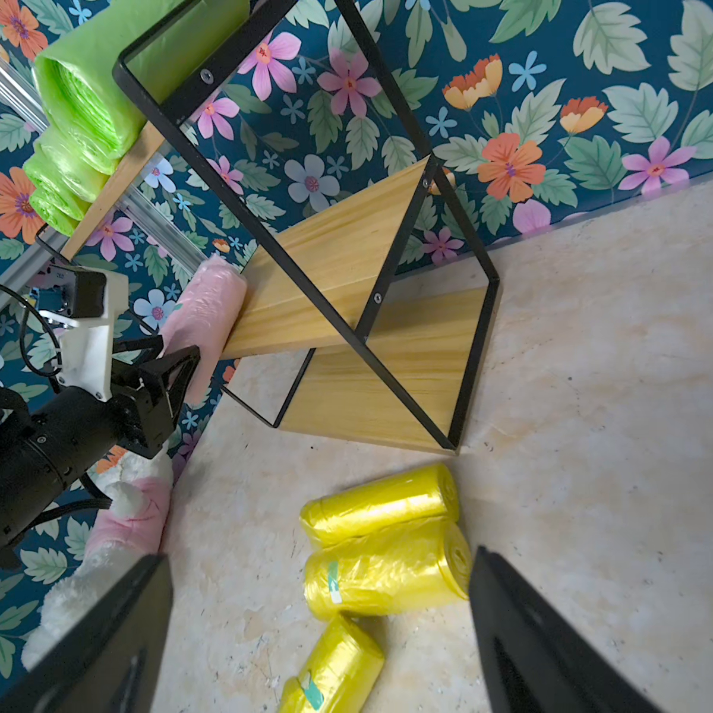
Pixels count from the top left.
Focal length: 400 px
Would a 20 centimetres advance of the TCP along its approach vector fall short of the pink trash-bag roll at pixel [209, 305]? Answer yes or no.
yes
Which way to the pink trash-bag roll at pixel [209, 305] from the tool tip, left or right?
The pink trash-bag roll at pixel [209, 305]? left.
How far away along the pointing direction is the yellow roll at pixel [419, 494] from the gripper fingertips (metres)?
The yellow roll at pixel [419, 494] is 0.181 metres ahead.
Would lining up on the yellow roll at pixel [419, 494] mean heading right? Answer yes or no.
yes
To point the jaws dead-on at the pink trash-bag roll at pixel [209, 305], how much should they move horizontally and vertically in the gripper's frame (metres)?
In the tool frame, pointing the fingers straight at the pink trash-bag roll at pixel [209, 305] calls for a shift of 0.109 metres to the left and 0.064 metres down.
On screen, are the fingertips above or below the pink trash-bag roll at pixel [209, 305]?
In the photo, the fingertips are below the pink trash-bag roll at pixel [209, 305].
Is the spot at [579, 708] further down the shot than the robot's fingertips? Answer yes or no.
Yes.
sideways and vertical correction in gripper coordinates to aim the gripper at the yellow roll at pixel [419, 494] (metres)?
Aligning the claw with the yellow roll at pixel [419, 494] in the gripper's own frame takes 0.088 metres to the right and 0.159 metres down.
